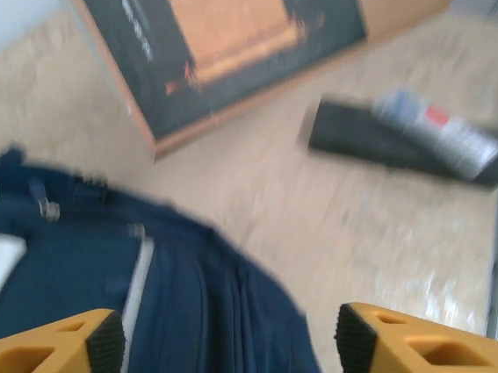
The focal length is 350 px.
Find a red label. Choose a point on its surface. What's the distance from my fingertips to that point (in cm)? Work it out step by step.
Where the fingertips would meet: at (231, 325), depth: about 9.3 cm
Red label: at (435, 114), depth: about 35.0 cm
Ahead = object depth - fingertip depth = 35.0 - 9.3 = 25.7 cm
Right of the fingertips: about 21.4 cm
Down from the fingertips: about -12.0 cm
Straight-line distance = sqrt(ahead^2 + right^2 + down^2) = sqrt(25.7^2 + 21.4^2 + (-12.0)^2) = 35.5 cm
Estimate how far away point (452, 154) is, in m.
0.33
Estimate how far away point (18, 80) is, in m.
0.48
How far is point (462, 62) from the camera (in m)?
0.47
